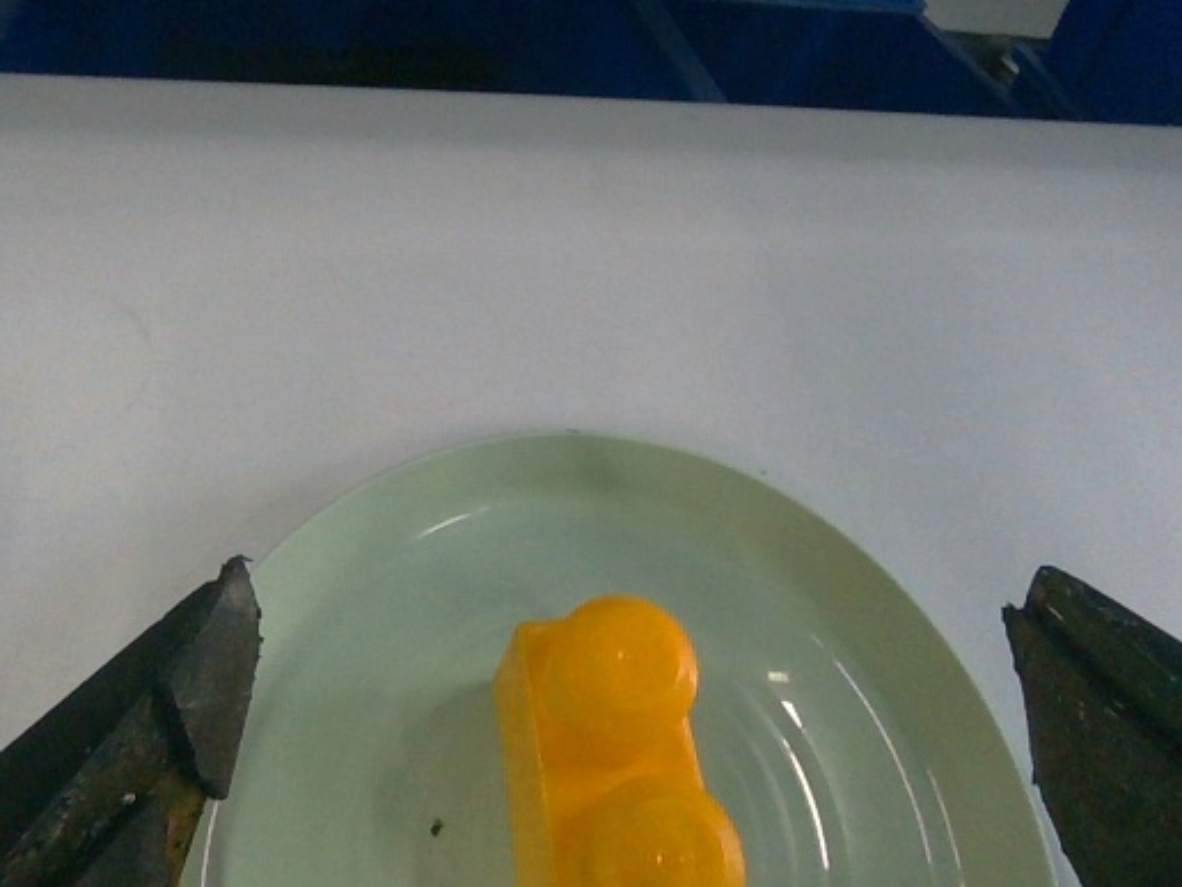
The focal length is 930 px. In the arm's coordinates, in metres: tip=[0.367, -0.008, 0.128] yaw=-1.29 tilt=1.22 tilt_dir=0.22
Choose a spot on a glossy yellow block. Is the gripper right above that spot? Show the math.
Glossy yellow block: at (628, 851)
Where the gripper would land: (553, 807)
Gap right in the picture ≈ 0.011 m
Gap up in the picture ≈ -0.007 m
Picture right, in the arm's axes = (cos(yaw), sin(yaw)) = (cos(-1.29), sin(-1.29)) = (0.277, -0.961)
Picture up, in the arm's axes = (-sin(yaw), cos(yaw)) = (0.961, 0.277)
Move = gap right · picture right + gap up · picture up = 0.011 · (0.277, -0.961) + (-0.007) · (0.961, 0.277) = (-0.004, -0.013) m
Goal = tip + move = (0.367, -0.008) + (-0.004, -0.013) = (0.363, -0.021) m
Distance to move = √((-0.004)² + (-0.013)²) = 0.014 m
Lined up (within 0.02 m)? 0.014 < 0.02, so yes
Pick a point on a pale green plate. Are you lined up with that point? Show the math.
Pale green plate: at (857, 764)
Where the gripper would land: (553, 807)
Gap right in the picture ≈ 0.077 m
Gap up in the picture ≈ 0.025 m
Picture right, in the arm's axes = (cos(yaw), sin(yaw)) = (cos(-1.29), sin(-1.29)) = (0.277, -0.961)
Picture up, in the arm's axes = (-sin(yaw), cos(yaw)) = (0.961, 0.277)
Move = gap right · picture right + gap up · picture up = 0.077 · (0.277, -0.961) + 0.025 · (0.961, 0.277) = (0.045, -0.067) m
Goal = tip + move = (0.367, -0.008) + (0.045, -0.067) = (0.412, -0.075) m
Distance to move = √(0.045² + (-0.067)²) = 0.081 m
Lined up (within 0.02 m)? 0.081 ≥ 0.02, so no
